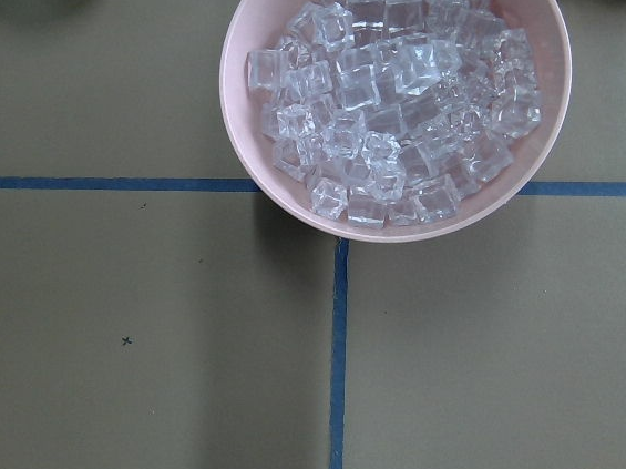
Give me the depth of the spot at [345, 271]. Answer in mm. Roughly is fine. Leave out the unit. 390
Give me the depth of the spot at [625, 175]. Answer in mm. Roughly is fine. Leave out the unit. 376
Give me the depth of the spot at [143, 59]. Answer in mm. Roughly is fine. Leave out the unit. 421
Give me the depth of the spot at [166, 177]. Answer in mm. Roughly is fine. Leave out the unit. 411
